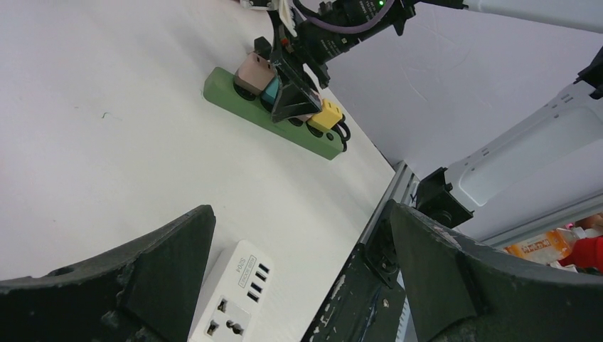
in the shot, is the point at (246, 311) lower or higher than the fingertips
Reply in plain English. The point at (246, 311) is lower in the shot.
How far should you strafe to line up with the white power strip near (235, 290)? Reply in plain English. The left/right gap between the gripper fingers and the white power strip near (235, 290) measures 6.0 centimetres left.
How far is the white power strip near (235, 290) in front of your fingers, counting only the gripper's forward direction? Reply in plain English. The gripper's remaining advance to be level with the white power strip near (235, 290) is 1.0 centimetres.
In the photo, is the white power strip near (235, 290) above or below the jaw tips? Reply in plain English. In the photo, the white power strip near (235, 290) is below the jaw tips.
